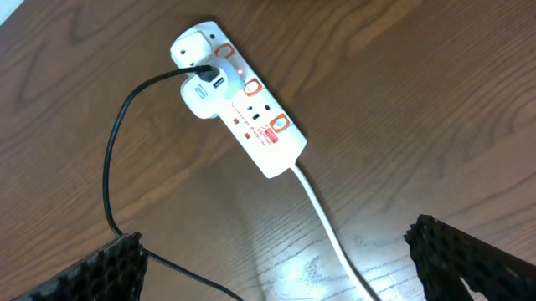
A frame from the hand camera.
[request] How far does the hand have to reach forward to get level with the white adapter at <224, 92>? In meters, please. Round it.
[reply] Close to 0.22 m.
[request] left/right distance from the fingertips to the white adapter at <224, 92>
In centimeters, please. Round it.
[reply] Best guess: 5 cm to the left.
